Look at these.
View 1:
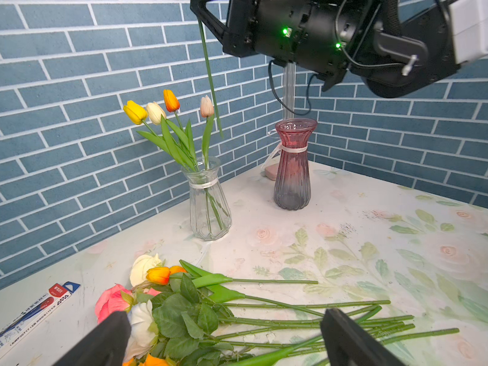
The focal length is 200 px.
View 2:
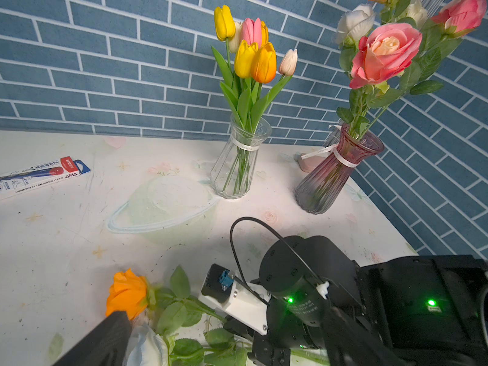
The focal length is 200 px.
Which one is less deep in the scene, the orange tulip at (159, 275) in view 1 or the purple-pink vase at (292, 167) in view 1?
orange tulip
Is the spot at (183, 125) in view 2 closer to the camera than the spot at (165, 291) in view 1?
no
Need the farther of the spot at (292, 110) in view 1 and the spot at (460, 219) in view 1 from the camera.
spot at (292, 110) in view 1
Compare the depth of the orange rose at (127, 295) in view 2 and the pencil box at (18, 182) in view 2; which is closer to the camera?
orange rose
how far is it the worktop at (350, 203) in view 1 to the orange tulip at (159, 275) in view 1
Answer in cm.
53
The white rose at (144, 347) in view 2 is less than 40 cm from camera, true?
yes
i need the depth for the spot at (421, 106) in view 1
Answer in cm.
62
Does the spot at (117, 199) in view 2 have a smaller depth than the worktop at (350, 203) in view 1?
yes
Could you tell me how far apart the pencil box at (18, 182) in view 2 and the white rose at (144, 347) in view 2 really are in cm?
38
